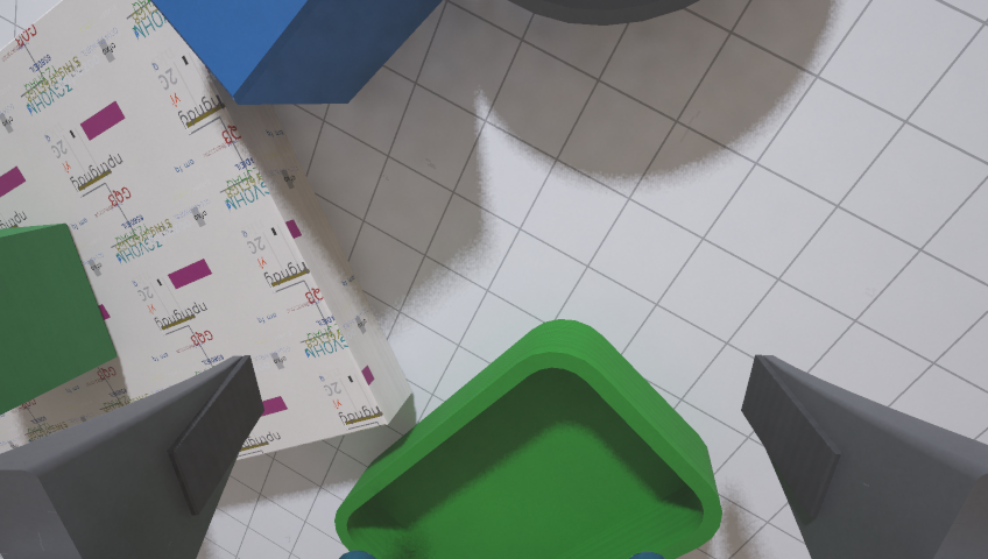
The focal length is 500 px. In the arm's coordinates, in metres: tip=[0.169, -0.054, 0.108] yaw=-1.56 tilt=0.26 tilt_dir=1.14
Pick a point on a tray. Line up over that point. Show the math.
Tray: pixel (541, 465)
Going straight down, the gripper lands at: (540, 295)
Error right in the picture ≈ 0.002 m
Error up in the picture ≈ -0.064 m
Picture right, in the arm's axes = (cos(yaw), sin(yaw)) = (cos(-1.56), sin(-1.56)) = (0.011, -1.000)
Picture up, in the arm's axes = (-sin(yaw), cos(yaw)) = (1.000, 0.011)
Move = error right * picture right + error up * picture up = 0.002 * (0.011, -1.000) + (-0.064) * (1.000, 0.011) = (-0.064, -0.003) m
Goal = tip + move = (0.169, -0.054) + (-0.064, -0.003) = (0.105, -0.057) m
Length of the move = sqrt((-0.064)^2 + (-0.003)^2) = 0.064 m
Already lined up (within 0.02 m)? 0.064 >= 0.02, so no
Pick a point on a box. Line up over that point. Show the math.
Box: pixel (182, 231)
Going straight down, the gripper lands at: (540, 295)
Error right in the picture ≈ -0.113 m
Error up in the picture ≈ 0.021 m
Picture right, in the arm's axes = (cos(yaw), sin(yaw)) = (cos(-1.56), sin(-1.56)) = (0.011, -1.000)
Picture up, in the arm's axes = (-sin(yaw), cos(yaw)) = (1.000, 0.011)
Move = error right * picture right + error up * picture up = -0.113 * (0.011, -1.000) + 0.021 * (1.000, 0.011) = (0.020, 0.113) m
Goal = tip + move = (0.169, -0.054) + (0.020, 0.113) = (0.189, 0.059) m
Length of the move = sqrt(0.020^2 + 0.113^2) = 0.115 m
Already lined up (within 0.02 m)? 0.115 >= 0.02, so no
